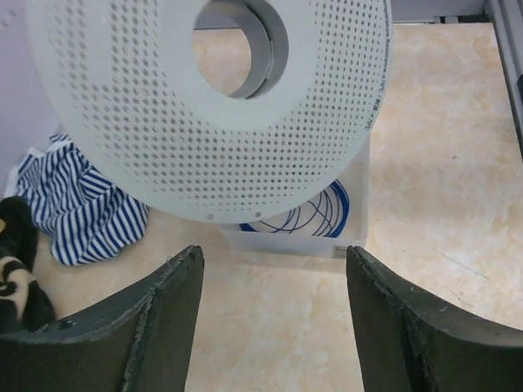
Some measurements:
> For someone facing the lens head-on, which arm, left or right, could reach the blue-and-white striped cloth seen at <91, 218> without crossing their body?
right
> Suppose two copies of the blue-and-white striped cloth seen at <91, 218> slid sideways at the same speed in opposite directions. Which way, right or left, is the one that exits the photo last going?
right
